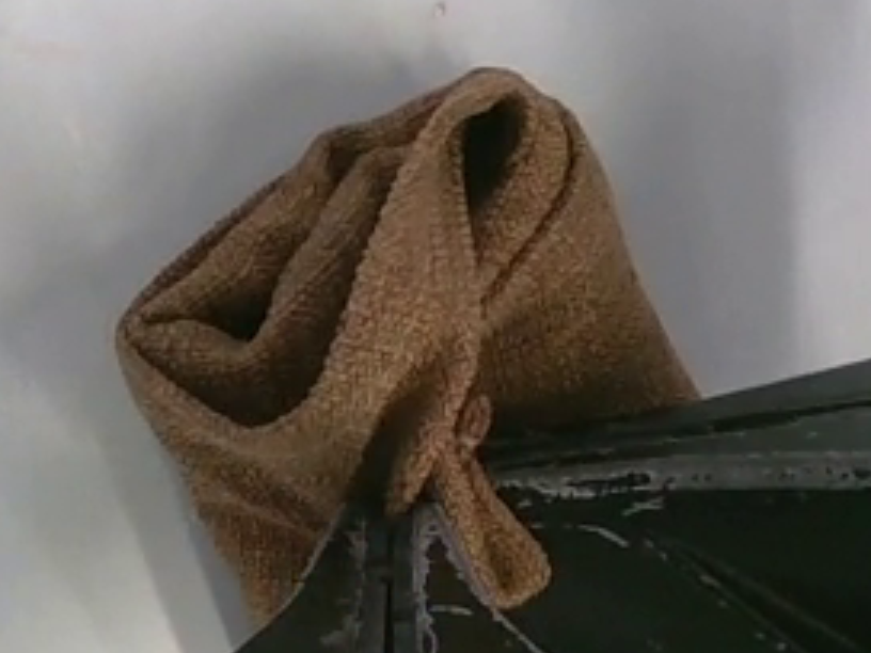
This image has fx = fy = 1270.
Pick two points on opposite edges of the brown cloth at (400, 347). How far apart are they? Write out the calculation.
Real size ≈ 6.0 cm
Edges: (304, 155), (524, 596)
Size in the image = √((524 - 304)² + (596 - 155)²) = 493 px
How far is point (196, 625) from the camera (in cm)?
16.6
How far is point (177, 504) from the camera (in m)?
0.161
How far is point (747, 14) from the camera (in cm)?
20.1
